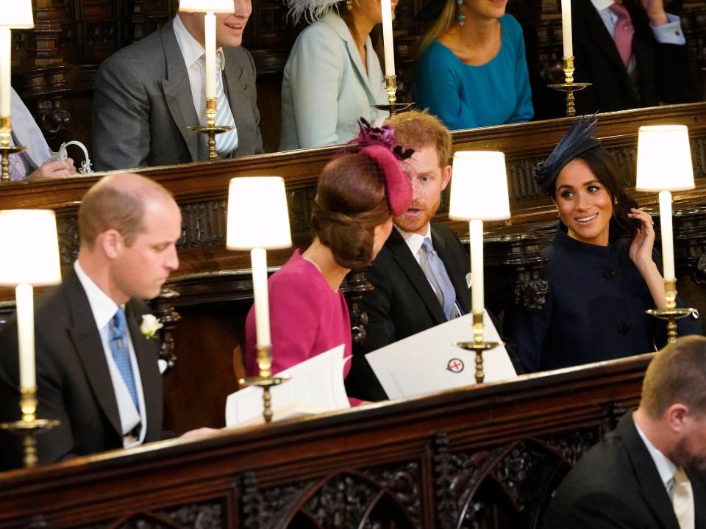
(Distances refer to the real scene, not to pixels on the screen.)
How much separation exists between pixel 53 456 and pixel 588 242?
3495 mm

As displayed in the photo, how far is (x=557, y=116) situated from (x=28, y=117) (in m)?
3.22

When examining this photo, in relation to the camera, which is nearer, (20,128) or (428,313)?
(428,313)

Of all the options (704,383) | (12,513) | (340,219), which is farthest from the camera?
(340,219)

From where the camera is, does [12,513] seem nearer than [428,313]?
Yes

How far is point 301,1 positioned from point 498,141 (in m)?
1.76

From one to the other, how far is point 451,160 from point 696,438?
3634 mm

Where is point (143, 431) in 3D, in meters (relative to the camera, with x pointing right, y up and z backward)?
(-0.49, -0.39, -6.55)

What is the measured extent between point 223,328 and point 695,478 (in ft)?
7.63

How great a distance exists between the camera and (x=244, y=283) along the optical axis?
836cm

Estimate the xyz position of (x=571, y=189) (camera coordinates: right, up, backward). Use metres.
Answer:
(0.72, 0.25, -9.14)

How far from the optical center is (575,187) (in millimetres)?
9117

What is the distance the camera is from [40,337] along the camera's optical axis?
20.3ft

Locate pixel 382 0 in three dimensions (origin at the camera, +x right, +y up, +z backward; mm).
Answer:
(101, 918, -9687)

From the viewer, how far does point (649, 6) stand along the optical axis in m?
12.6

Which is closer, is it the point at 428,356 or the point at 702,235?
the point at 428,356

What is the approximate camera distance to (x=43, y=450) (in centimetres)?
605

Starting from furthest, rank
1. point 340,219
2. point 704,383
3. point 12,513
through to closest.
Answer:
point 340,219 → point 704,383 → point 12,513

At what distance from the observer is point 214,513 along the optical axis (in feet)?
19.3

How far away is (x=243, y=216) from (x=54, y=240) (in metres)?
0.65

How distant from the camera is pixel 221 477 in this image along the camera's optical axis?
5.86 meters

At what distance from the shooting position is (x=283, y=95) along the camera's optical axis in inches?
431

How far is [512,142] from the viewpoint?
10.0 metres
